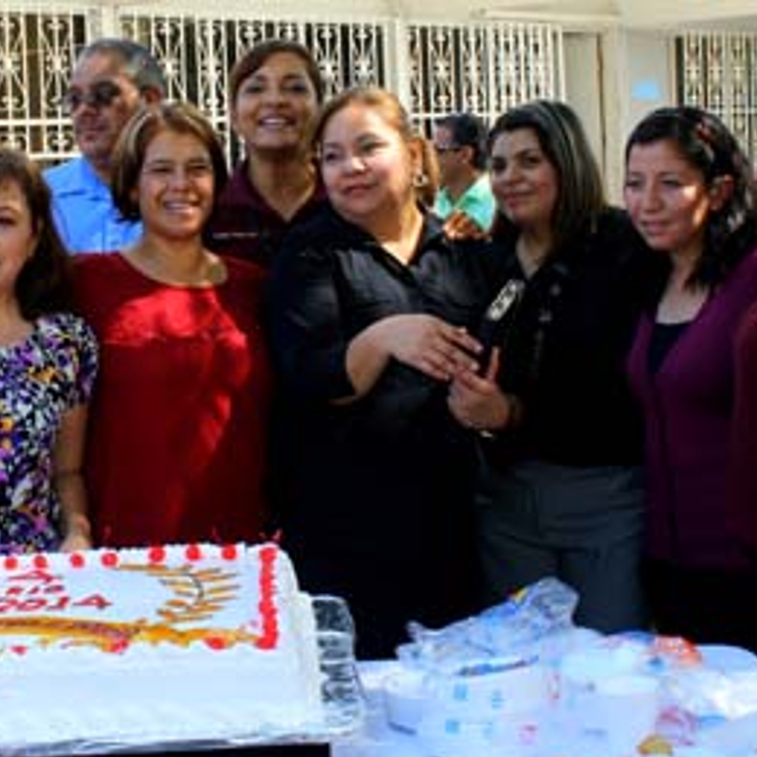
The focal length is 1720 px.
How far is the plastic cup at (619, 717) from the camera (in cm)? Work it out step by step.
Edges: (579, 710), (658, 710)
True size ≈ 12.0 cm
Apparent size = 658 - 579 = 79 px
Distance from the camera = focal length × true size / apparent size = 1720 × 12.0 / 79 = 261.3 cm
